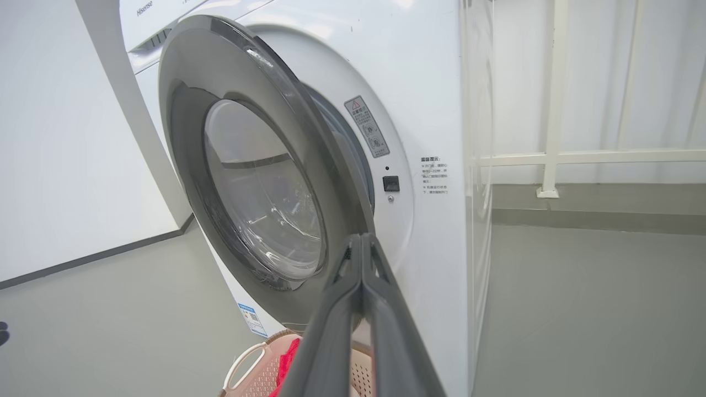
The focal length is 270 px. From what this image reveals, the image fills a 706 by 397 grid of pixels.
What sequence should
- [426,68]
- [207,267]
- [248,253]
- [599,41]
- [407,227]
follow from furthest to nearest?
[207,267], [599,41], [248,253], [407,227], [426,68]

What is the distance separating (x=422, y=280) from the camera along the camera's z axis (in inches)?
15.32

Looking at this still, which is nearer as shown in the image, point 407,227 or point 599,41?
point 407,227

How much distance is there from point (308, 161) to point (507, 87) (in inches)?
38.94

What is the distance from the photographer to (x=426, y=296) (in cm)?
39.8

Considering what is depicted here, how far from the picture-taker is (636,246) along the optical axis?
756 mm

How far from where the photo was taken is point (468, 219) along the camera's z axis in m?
0.341

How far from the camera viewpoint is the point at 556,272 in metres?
0.737

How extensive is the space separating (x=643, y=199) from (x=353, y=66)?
1.114m

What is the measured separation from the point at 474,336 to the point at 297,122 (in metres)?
0.435

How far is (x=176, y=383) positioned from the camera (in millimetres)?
670

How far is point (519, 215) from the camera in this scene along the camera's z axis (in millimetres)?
964

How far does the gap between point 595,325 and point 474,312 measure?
1.253 ft

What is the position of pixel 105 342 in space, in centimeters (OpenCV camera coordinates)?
(-77.7, 46.2, 83.8)

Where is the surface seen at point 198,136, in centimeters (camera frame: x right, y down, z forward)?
(-25.8, -10.4, 46.3)

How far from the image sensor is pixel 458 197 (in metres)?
0.317

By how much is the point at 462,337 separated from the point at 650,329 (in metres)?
0.491

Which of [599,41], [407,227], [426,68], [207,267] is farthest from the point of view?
[207,267]

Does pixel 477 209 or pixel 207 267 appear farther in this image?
pixel 207 267

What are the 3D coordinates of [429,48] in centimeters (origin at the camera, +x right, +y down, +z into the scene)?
(8.1, -14.9, 27.0)

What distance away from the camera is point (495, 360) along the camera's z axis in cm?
55.7

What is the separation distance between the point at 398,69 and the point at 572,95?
958 mm

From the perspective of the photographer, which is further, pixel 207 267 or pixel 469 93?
pixel 207 267
